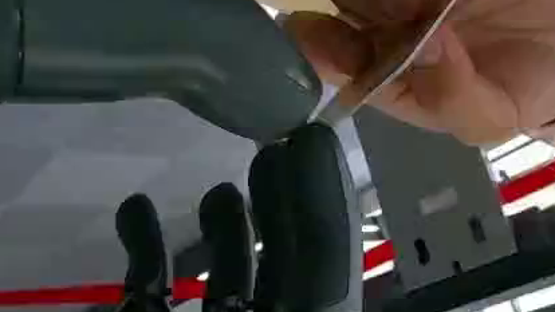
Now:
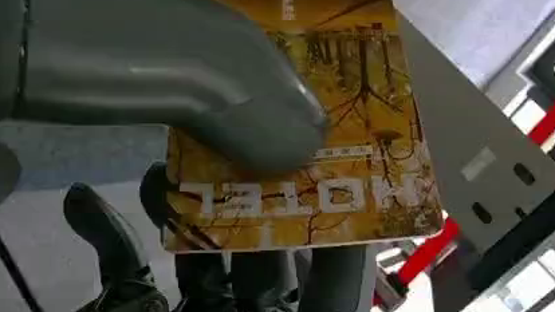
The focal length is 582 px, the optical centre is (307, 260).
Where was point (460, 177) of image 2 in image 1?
[414, 208]
